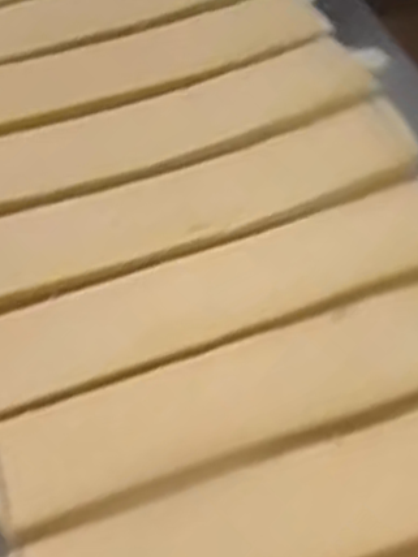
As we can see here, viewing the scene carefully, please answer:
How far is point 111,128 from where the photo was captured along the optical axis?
79.7cm

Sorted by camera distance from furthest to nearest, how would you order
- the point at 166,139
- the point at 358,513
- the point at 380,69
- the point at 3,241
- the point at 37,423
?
the point at 380,69
the point at 166,139
the point at 3,241
the point at 37,423
the point at 358,513

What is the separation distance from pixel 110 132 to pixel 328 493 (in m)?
0.37

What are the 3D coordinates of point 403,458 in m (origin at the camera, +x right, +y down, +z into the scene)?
(0.115, 0.106, 0.579)

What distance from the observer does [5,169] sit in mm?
772

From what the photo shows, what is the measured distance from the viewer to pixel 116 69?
84.1 centimetres

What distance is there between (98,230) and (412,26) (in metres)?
1.62

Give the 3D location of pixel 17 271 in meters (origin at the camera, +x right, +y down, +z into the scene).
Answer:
(-0.146, -0.006, 0.723)

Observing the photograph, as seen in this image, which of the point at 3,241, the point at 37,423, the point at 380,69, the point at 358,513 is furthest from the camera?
the point at 380,69

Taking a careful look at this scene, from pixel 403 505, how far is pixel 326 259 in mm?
189

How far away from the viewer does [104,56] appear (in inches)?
33.43

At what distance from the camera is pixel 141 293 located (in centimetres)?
67.4

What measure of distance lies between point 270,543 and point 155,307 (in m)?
0.18

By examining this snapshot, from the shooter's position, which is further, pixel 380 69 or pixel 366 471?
pixel 380 69

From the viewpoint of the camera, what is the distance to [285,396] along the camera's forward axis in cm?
63.0

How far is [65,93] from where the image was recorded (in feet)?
2.74

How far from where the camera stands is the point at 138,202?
2.469 feet

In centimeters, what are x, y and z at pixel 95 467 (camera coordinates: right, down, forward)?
(-7.3, 12.1, 62.1)

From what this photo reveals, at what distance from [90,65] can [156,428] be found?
0.37 meters

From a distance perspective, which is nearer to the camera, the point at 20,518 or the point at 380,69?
the point at 20,518

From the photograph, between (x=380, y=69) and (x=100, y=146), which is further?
(x=380, y=69)

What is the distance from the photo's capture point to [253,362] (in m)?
0.63
